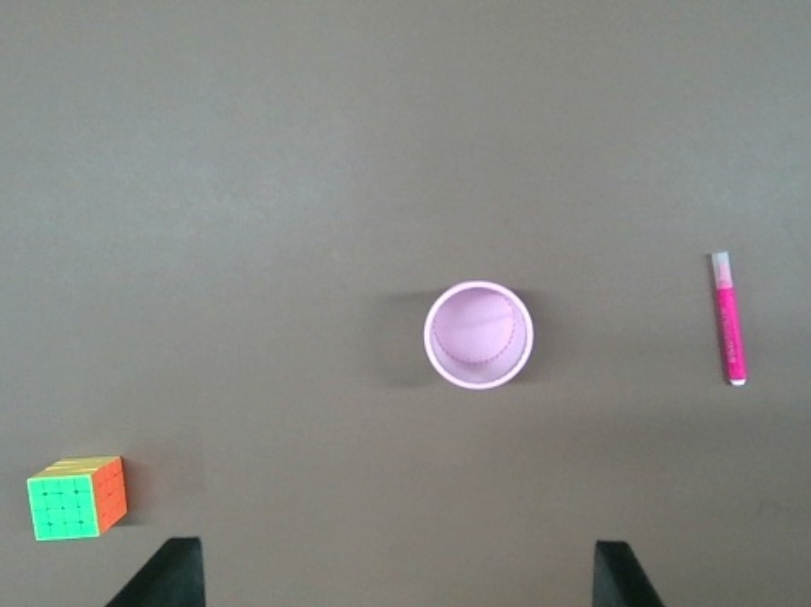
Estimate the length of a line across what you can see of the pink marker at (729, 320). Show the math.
True size ≈ 13.2 cm
Edges: (721, 251), (737, 386)
Apparent size = √((737 − 721)² + (386 − 251)²) = 136 px
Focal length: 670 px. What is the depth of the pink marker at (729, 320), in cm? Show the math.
Depth = focal length × true size / apparent size = 670 × 13.2 / 136 = 65.0 cm
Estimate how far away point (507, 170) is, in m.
0.630
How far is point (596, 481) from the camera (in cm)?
66.6
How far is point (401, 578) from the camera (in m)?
0.678
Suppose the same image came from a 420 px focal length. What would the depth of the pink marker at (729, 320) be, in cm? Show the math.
Depth = focal length × true size / apparent size = 420 × 13.2 / 136 = 40.8 cm
